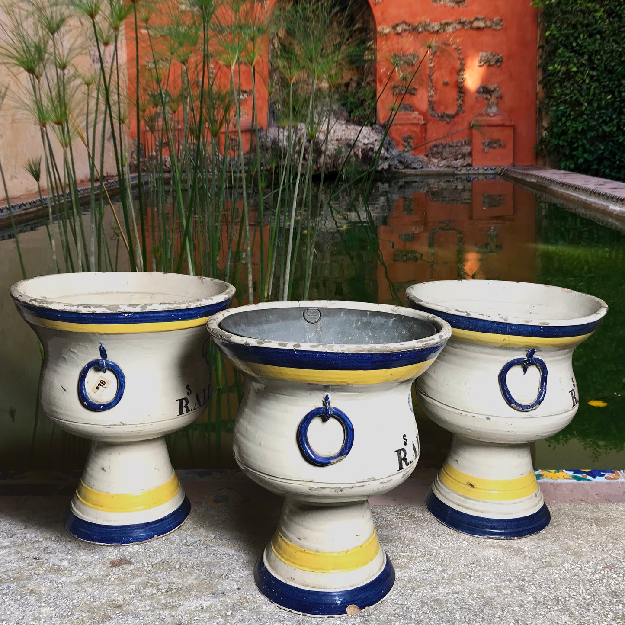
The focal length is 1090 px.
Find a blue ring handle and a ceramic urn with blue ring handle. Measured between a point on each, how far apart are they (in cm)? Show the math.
Blue ring handle: pixel (325, 417), depth ≈ 183.1 cm
Ceramic urn with blue ring handle: pixel (325, 435), depth ≈ 183.7 cm
Gap across the image ≈ 3.2 cm
Depth gap = 183.7 - 183.1 = 0.6 cm
Distance = √(gap across the image² + depth gap²) = √(3.2² + 0.6²) = 3.3 cm
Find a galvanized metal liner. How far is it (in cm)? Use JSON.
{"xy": [328, 327], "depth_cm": 211.8}
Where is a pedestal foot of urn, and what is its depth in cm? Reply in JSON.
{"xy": [325, 560], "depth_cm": 191.6}
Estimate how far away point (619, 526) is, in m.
2.129
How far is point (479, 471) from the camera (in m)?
2.185
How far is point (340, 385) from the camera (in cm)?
180.6
